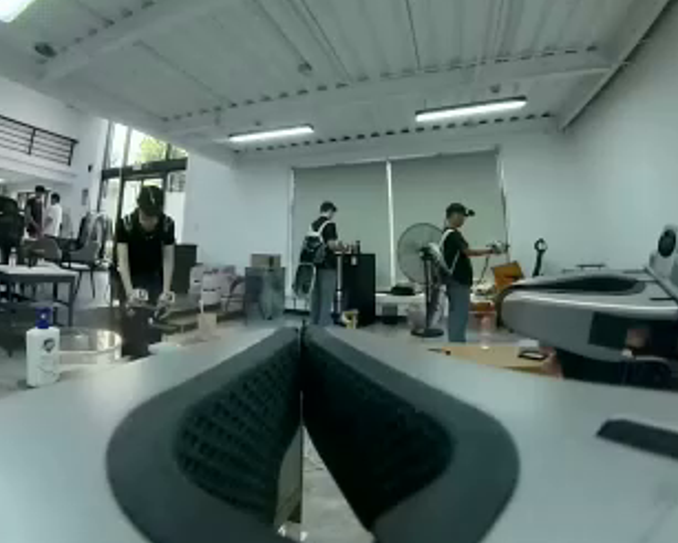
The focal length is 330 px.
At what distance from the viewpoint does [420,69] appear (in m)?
3.122

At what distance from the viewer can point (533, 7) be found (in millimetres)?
2066

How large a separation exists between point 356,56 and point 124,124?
10.900 ft

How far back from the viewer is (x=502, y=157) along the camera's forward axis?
4.820 m

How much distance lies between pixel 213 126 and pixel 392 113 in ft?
8.379

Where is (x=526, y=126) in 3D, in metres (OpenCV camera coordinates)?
(2.998, -2.058, 4.604)

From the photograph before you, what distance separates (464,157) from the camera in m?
4.975

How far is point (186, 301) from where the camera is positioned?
5295mm

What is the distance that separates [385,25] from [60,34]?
3115 millimetres

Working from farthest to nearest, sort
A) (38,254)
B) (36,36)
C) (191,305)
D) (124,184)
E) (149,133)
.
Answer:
(124,184)
(191,305)
(149,133)
(38,254)
(36,36)

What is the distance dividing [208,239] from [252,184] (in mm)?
1364

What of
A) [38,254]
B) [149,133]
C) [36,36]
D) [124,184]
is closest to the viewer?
[36,36]

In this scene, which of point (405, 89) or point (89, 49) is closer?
point (89, 49)

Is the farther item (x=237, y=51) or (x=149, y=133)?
(x=149, y=133)

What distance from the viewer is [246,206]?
571.3 centimetres

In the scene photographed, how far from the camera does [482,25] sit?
91.32 inches

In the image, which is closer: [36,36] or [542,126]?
[36,36]

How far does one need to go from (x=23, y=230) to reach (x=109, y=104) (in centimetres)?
200.0

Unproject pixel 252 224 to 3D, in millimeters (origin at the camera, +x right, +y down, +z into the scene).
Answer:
(-1497, -790, 5717)

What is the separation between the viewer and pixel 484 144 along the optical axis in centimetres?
480.9

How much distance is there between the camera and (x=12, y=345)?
260.9cm

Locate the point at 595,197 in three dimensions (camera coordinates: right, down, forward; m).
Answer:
(3.636, -0.802, 4.172)

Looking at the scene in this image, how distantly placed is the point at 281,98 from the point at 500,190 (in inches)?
141.33
